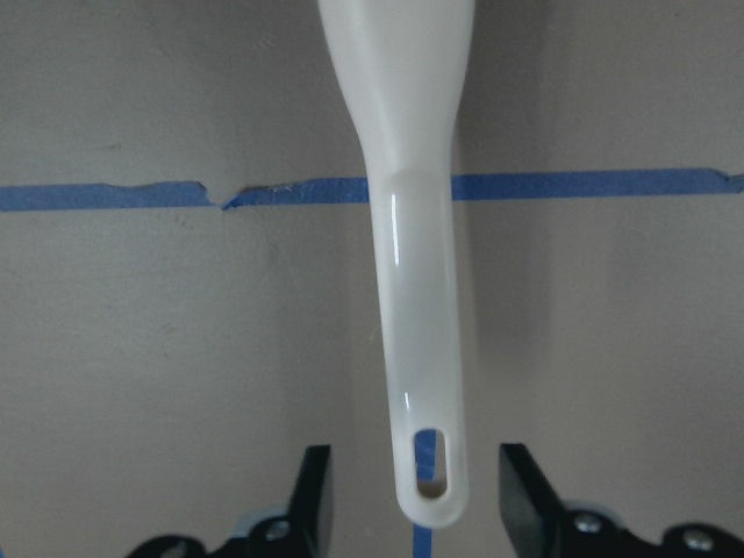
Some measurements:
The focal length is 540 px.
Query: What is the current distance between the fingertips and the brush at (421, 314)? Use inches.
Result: 1.9
